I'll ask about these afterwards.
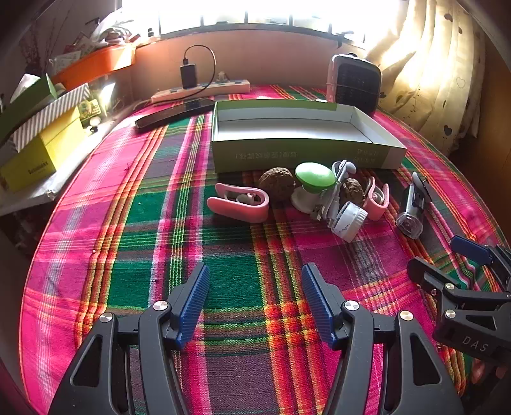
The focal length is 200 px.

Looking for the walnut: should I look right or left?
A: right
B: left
A
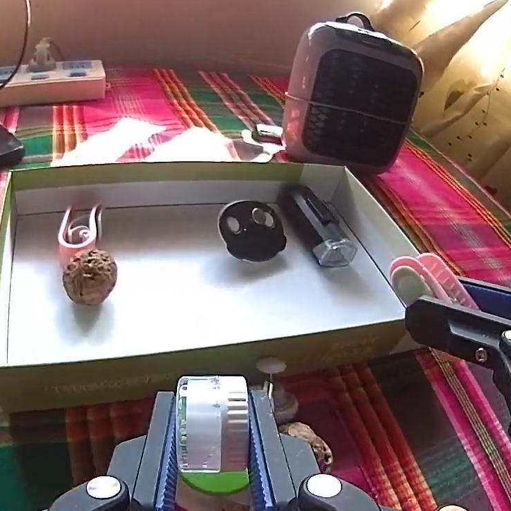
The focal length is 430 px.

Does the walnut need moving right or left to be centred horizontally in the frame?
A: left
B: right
B
